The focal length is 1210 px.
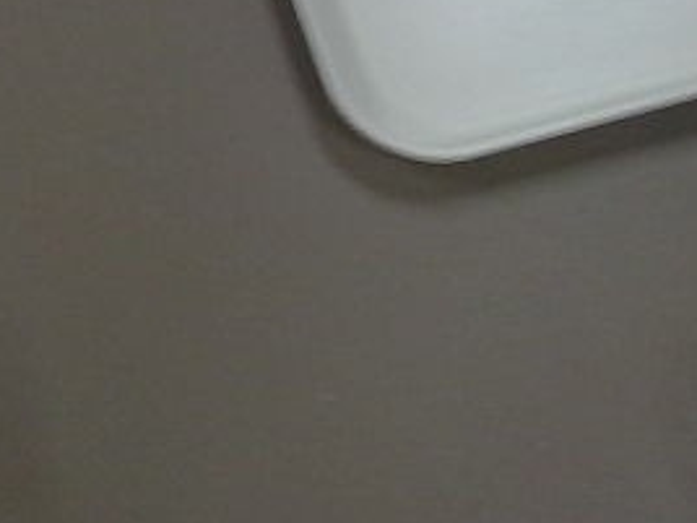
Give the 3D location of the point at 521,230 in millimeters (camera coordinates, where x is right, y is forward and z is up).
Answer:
(52, 367, 10)

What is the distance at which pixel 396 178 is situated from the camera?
36.8cm

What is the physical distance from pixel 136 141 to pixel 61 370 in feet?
0.236

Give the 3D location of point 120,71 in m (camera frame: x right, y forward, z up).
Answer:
(-0.070, 0.367, 0.058)

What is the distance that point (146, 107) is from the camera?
36.5 centimetres

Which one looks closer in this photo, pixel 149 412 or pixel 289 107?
pixel 149 412

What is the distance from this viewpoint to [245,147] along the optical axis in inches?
14.34

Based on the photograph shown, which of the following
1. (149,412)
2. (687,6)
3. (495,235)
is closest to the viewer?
(149,412)

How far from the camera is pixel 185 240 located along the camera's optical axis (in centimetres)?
35.4

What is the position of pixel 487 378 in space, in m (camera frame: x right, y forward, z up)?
(0.039, 0.353, -0.033)

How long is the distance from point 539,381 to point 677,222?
6.7cm

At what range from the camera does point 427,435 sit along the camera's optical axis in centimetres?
34.6

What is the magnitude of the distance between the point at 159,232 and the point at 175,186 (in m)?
0.015

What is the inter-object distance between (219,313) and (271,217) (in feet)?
0.108

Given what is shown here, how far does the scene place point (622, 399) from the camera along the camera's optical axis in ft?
1.167

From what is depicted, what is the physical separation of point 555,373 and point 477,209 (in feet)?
0.173

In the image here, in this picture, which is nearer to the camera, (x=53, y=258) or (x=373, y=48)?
(x=53, y=258)

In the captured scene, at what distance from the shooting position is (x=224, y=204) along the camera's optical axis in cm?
35.9

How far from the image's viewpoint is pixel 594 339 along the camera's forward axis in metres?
0.360

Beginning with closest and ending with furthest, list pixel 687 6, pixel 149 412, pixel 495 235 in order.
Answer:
pixel 149 412 < pixel 495 235 < pixel 687 6

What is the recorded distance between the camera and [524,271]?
0.364 m

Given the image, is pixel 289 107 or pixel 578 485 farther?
pixel 289 107

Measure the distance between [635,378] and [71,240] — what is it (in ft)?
0.550
